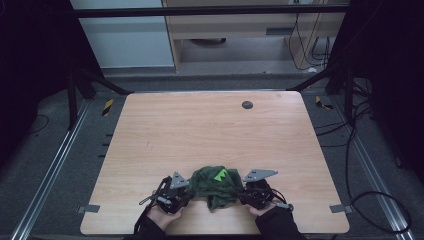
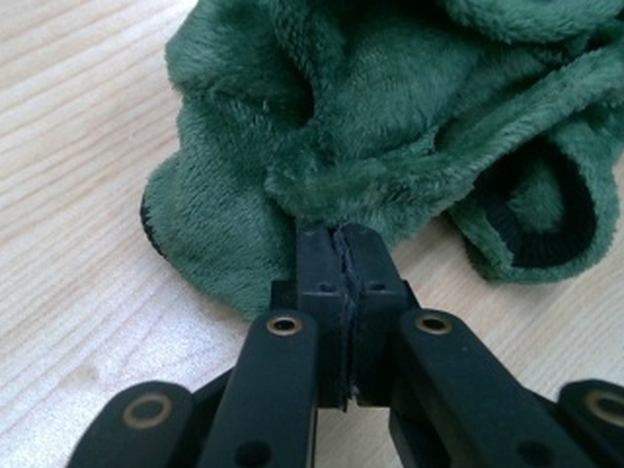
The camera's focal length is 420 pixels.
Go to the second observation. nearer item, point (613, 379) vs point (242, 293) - Point (242, 293).
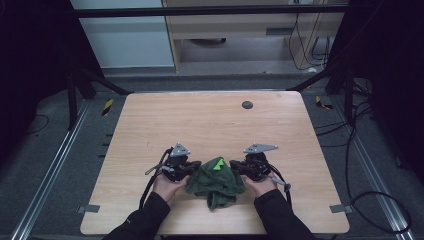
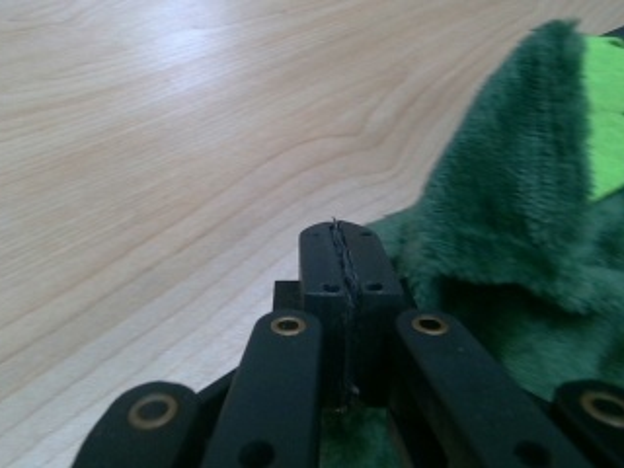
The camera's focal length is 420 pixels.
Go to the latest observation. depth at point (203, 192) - 17.7 cm.
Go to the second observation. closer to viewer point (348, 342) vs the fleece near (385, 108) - Point (348, 342).
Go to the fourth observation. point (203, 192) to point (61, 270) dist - 6.2 cm.
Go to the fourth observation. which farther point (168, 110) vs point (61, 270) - Point (168, 110).
